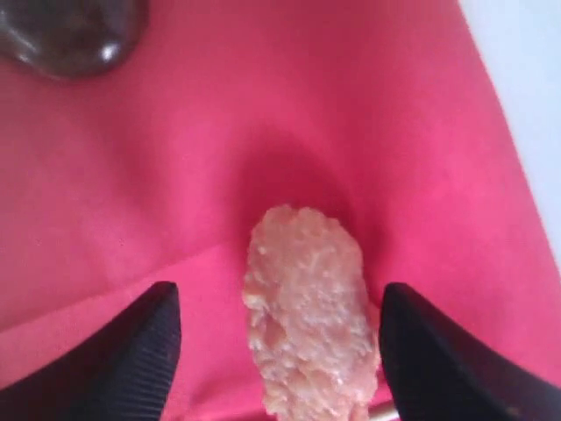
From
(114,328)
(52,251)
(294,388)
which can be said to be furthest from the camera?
(52,251)

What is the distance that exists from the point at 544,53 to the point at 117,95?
12.3 centimetres

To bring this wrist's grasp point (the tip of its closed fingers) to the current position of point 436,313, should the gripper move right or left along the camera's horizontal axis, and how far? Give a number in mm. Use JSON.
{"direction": "right", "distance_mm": 34}

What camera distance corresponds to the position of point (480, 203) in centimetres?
12.1

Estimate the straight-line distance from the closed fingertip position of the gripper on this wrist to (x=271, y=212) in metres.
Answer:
0.029

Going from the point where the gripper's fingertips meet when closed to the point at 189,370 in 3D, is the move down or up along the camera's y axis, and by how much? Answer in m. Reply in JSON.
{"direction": "down", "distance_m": 0.025}

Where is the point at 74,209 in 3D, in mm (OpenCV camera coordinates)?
(-65, 5, 137)

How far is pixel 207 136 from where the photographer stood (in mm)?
129

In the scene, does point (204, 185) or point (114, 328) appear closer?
point (114, 328)

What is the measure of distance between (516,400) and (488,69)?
0.091 metres

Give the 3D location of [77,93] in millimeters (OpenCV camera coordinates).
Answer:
(-60, -30, 130)

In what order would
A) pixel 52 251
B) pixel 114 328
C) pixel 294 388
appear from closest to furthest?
pixel 114 328 → pixel 294 388 → pixel 52 251

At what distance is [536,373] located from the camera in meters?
0.130

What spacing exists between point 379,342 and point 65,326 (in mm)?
103

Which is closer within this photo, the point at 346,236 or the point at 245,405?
the point at 346,236

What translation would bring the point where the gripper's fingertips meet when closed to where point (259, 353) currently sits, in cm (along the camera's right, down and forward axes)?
(-0.7, 1.1, 0.1)

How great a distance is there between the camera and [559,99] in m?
0.124

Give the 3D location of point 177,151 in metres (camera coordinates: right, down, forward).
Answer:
(-0.031, -0.013, 0.131)

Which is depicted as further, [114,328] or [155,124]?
[155,124]

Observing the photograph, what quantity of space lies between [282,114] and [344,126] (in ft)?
0.059

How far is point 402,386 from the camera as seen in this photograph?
0.337 feet

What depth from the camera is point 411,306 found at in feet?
0.330

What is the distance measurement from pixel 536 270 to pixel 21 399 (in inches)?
4.96

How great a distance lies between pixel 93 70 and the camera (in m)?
0.125

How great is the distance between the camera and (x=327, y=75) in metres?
0.121

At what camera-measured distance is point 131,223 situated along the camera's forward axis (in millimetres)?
137

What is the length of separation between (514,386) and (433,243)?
0.058 m
